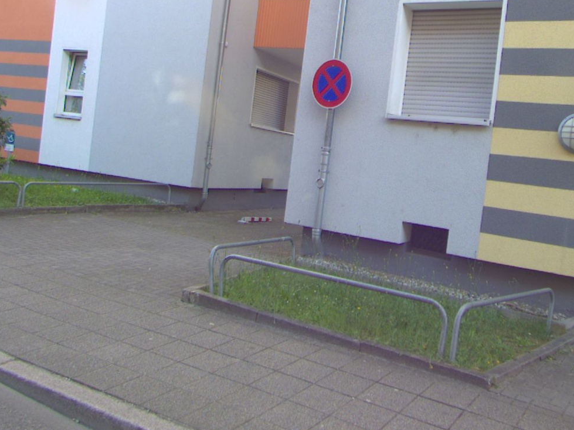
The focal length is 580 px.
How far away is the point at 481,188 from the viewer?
6.17 m

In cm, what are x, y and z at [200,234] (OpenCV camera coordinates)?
(-138, 29, 963)

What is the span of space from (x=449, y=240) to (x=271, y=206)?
29.2ft

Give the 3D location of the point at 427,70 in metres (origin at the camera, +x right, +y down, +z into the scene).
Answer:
(1.70, -1.68, 6.79)

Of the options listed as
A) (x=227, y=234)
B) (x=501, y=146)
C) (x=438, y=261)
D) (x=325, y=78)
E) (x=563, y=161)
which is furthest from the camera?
(x=227, y=234)

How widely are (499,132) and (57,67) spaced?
11.2 metres

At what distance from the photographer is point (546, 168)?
577cm

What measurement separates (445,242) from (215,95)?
6.81m

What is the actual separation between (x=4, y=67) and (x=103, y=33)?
3.36 meters

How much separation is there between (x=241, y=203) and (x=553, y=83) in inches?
361

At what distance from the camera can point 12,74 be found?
14.7 m

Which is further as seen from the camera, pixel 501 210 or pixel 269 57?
pixel 269 57

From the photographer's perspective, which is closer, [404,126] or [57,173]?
[404,126]

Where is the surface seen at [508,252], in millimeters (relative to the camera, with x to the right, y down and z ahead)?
(2357, 386, 6016)

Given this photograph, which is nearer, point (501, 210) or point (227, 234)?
point (501, 210)

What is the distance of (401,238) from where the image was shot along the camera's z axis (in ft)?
22.0

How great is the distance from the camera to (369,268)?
7.09 m

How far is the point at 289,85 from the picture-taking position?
50.3 ft

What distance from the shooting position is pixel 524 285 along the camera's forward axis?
6.06 metres

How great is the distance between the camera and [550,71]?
573 cm

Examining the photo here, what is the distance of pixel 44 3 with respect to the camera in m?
14.1

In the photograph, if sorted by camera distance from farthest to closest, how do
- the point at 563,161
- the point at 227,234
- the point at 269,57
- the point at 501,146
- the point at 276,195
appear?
the point at 276,195, the point at 269,57, the point at 227,234, the point at 501,146, the point at 563,161

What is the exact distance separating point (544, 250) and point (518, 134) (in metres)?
1.20
